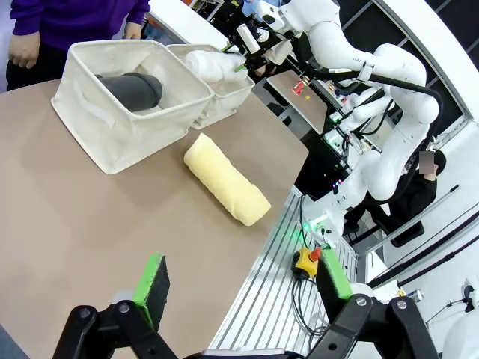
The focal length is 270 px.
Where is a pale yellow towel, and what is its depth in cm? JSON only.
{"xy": [240, 196], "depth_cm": 56.2}
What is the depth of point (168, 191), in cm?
51.9
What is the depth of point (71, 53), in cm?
36.3
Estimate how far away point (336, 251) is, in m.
1.103
